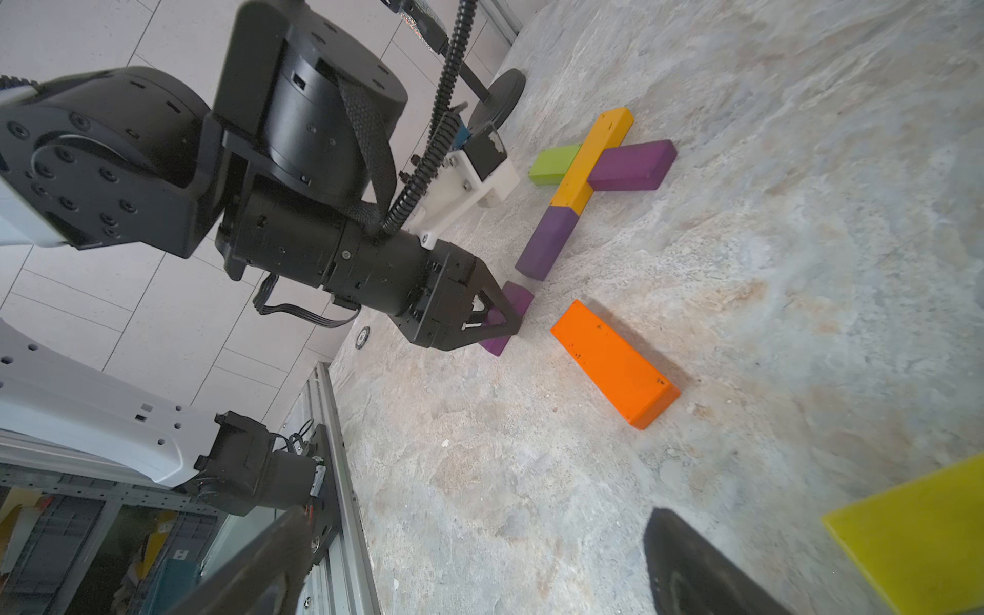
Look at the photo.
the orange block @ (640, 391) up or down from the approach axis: down
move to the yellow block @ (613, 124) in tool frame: right 11.4 cm / up 10.0 cm / forward 27.5 cm
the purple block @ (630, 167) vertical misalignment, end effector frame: up 7.1 cm
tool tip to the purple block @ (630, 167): 25.7 cm
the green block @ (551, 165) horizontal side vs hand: right
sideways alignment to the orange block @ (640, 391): right 8.7 cm
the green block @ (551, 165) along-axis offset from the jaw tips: 31.3 cm
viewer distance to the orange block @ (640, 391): 18.5 cm
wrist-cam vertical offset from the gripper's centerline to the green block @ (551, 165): up 6.8 cm
